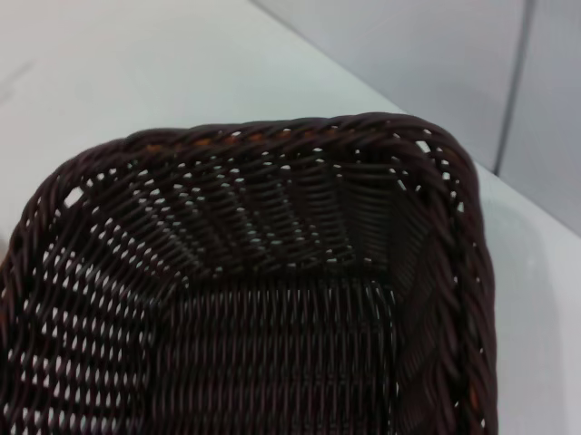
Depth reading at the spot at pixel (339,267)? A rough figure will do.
36 cm
